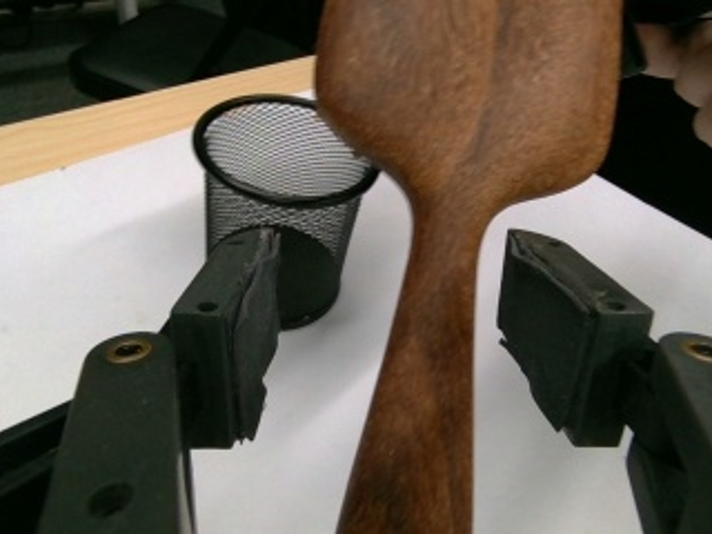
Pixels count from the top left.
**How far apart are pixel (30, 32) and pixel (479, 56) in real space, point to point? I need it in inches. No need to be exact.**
83 inches.

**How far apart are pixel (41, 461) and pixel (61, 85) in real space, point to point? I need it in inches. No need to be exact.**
70 inches.

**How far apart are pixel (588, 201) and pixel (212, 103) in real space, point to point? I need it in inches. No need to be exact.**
14 inches.

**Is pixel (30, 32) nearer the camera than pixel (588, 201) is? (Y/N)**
N.

